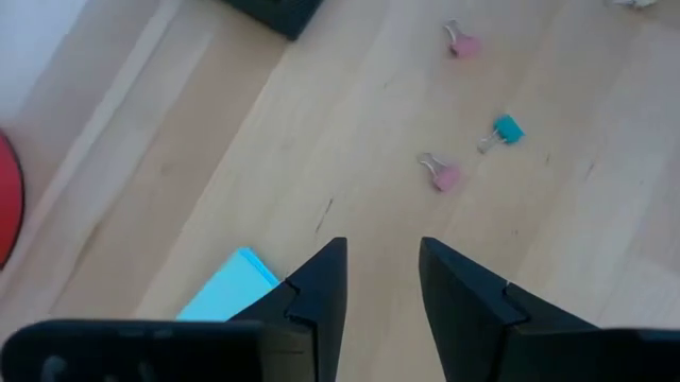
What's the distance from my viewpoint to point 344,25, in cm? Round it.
22 cm
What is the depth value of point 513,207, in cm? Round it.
20 cm
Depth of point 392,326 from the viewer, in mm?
196 mm
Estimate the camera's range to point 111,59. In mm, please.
225 mm
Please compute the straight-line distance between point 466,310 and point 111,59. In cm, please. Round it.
26 cm
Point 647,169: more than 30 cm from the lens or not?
No
